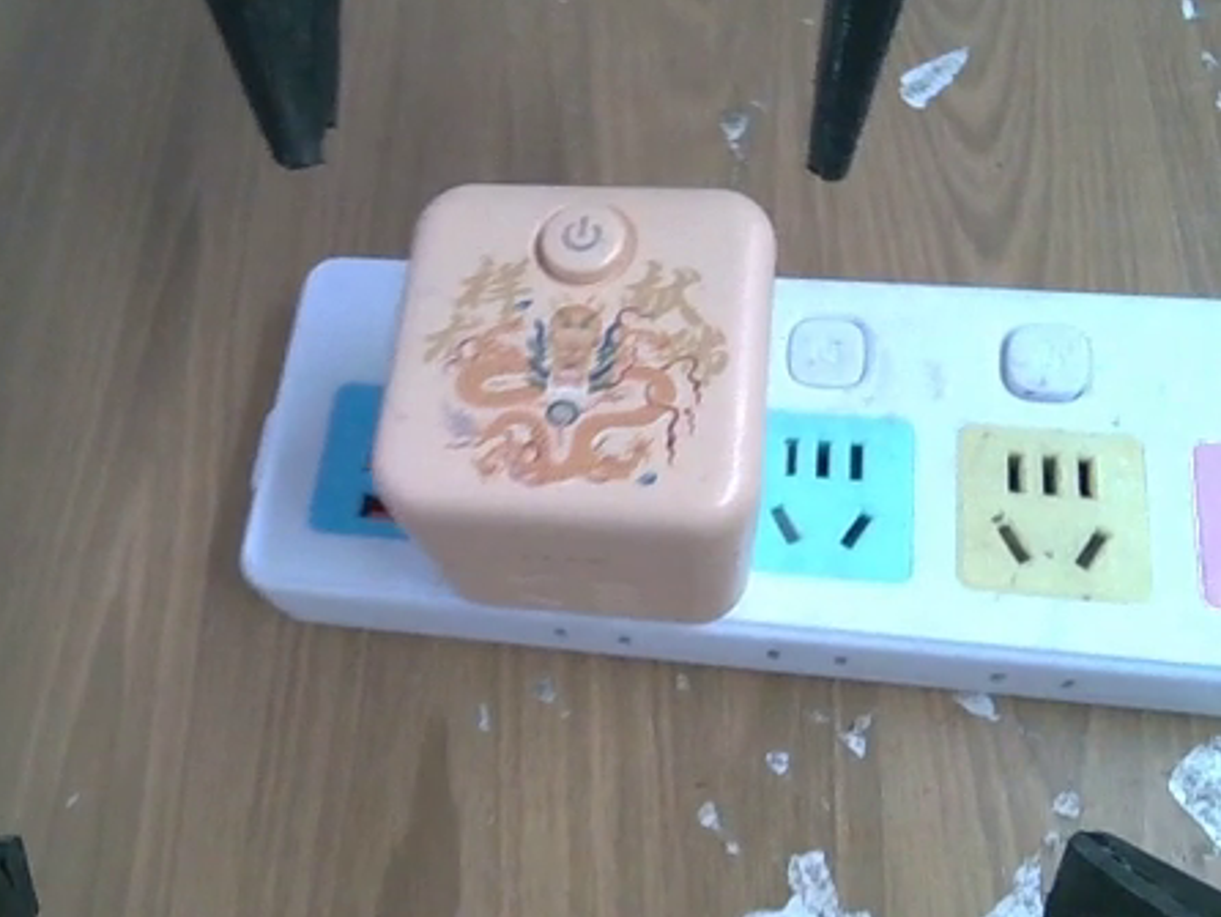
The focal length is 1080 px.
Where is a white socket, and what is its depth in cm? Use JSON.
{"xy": [1074, 598], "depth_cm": 19.2}
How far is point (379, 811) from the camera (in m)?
0.226
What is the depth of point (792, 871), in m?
0.211
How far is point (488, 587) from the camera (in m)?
0.190
